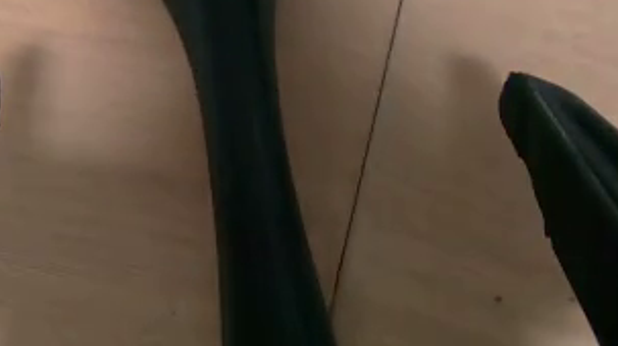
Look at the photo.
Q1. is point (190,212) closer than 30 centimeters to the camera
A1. yes

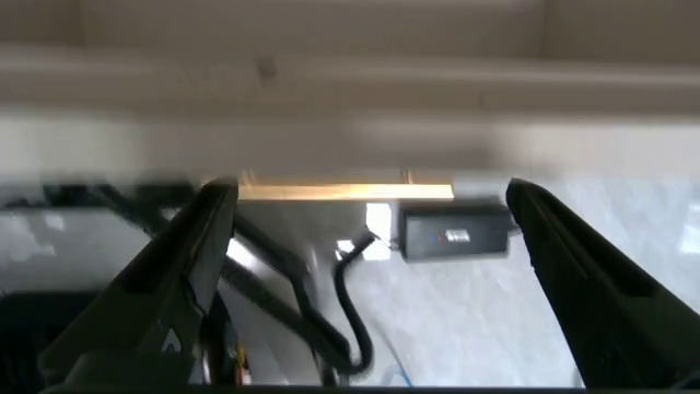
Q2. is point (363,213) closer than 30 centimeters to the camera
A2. no

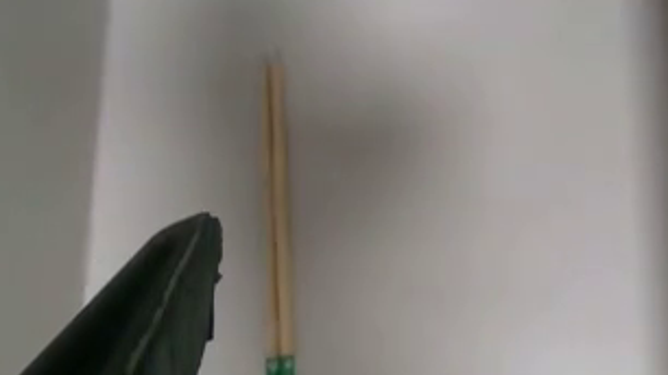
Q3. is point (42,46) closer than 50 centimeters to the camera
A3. yes

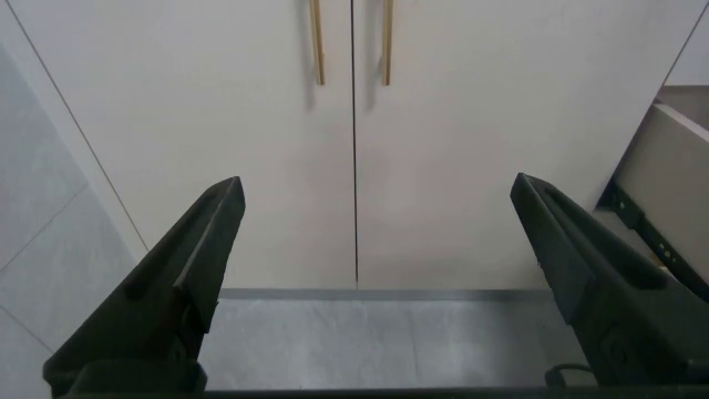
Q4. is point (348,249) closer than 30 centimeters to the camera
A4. no

